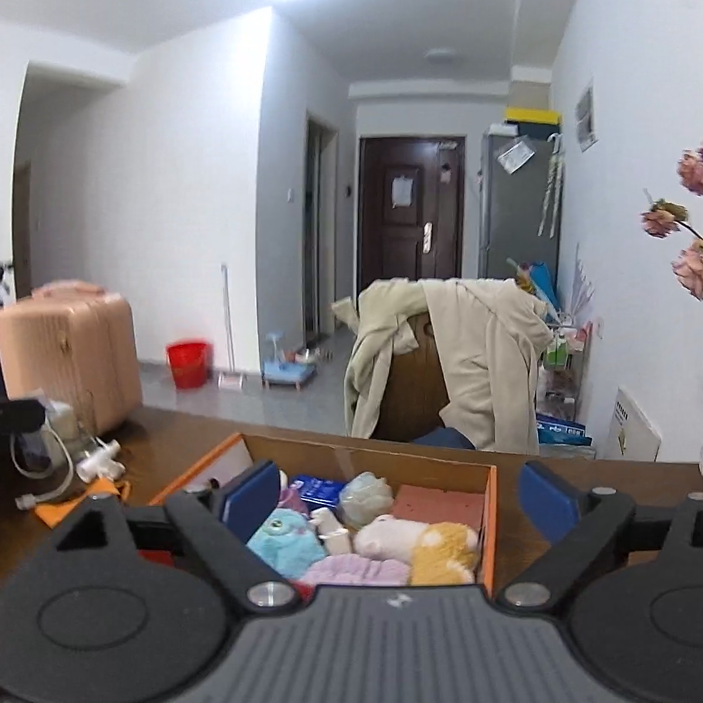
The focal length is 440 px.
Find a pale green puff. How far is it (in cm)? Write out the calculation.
Pixel: (365, 495)
Edges: (338, 514), (389, 485)
Apparent size = sqrt((389 - 338)**2 + (514 - 485)**2) = 59 px
Physical size ~ 6.5 cm
Distance = focal length * physical size / apparent size = 440 * 6.5 / 59 = 48.5 cm
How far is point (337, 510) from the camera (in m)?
0.47
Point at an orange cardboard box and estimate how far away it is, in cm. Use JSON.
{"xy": [492, 520], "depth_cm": 38.4}
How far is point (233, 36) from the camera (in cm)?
226.1
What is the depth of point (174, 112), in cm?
248.5
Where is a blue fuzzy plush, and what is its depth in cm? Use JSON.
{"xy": [289, 544], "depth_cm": 37.1}
